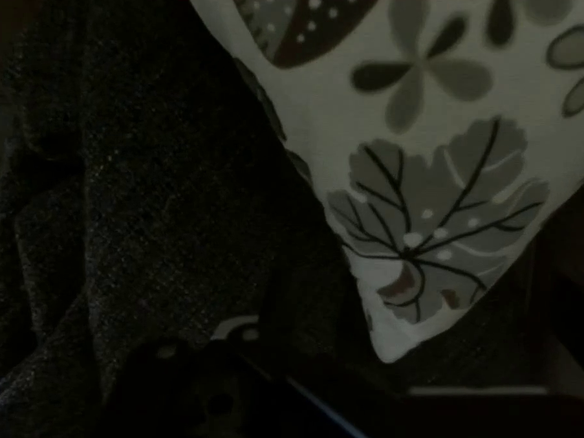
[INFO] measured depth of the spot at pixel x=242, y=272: 0.286 metres
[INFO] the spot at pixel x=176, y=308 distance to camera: 0.270 metres
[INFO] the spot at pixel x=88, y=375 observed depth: 0.264 metres
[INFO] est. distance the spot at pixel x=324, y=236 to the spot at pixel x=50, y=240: 0.161 metres
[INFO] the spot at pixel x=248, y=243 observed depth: 0.287 metres
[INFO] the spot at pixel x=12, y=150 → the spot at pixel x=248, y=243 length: 0.147 metres
